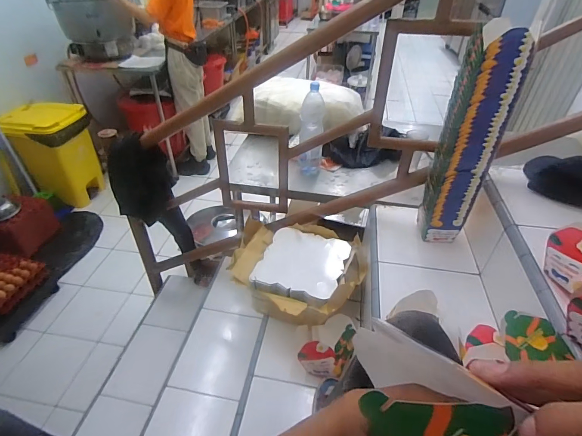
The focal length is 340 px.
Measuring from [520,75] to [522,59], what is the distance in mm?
31

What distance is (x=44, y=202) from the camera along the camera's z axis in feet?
6.377

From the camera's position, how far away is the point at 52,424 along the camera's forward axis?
140.4 centimetres

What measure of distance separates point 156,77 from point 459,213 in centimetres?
209.4

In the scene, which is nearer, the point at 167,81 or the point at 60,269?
the point at 60,269

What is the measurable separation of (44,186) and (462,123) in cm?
223.4

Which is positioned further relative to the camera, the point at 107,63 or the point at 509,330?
the point at 107,63

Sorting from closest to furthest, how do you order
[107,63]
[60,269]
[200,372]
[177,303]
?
[200,372], [177,303], [60,269], [107,63]

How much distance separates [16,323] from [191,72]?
1769 millimetres

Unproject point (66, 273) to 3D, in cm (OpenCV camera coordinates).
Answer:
(-121.6, 30.0, 183.5)

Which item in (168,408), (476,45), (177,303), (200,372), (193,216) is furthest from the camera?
(193,216)

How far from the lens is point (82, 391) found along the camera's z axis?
1515 millimetres

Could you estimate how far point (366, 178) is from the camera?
1287mm

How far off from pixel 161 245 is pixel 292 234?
0.634 metres

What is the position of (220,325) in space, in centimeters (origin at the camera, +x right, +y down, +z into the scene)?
(-26.7, 40.6, 128.0)

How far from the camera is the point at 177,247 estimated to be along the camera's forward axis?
1.475 metres

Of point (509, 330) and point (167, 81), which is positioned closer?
point (509, 330)

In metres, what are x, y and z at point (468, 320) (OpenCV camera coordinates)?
(0.381, 0.220, 0.741)

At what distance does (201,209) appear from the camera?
1.641 meters

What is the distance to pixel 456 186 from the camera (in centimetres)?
87.0

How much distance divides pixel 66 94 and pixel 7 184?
2.346ft

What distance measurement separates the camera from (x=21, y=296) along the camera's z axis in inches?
63.28

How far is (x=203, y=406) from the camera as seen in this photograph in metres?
1.133
